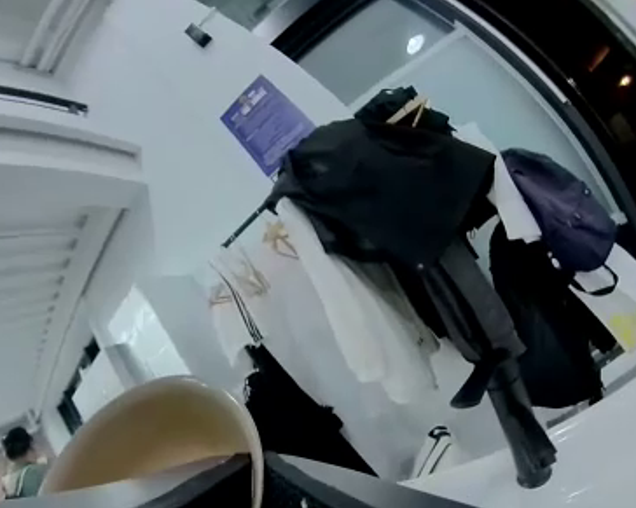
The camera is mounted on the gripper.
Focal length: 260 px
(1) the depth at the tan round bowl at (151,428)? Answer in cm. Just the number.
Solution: 9.6
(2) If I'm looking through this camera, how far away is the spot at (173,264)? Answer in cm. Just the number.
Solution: 136.9
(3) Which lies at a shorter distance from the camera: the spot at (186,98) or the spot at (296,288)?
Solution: spot at (296,288)
